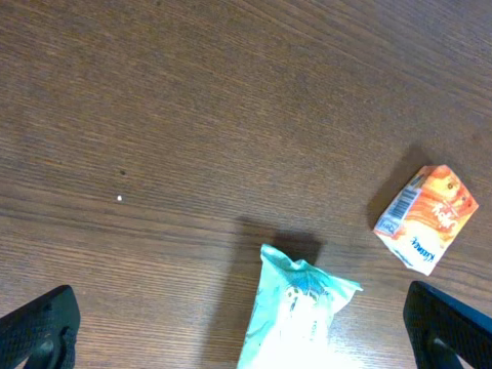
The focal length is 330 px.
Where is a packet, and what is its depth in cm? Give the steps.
Location: (425, 215)
Edges: (397, 255), (457, 176)
Apparent size = sqrt((457 - 397)**2 + (255 - 176)**2) = 99 px
Real size ~ 8.0 cm
Depth = focal length * real size / apparent size = 330 * 8.0 / 99 = 26.7 cm
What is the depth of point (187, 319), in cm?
23.8
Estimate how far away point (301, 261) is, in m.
0.235
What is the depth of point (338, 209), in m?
0.263
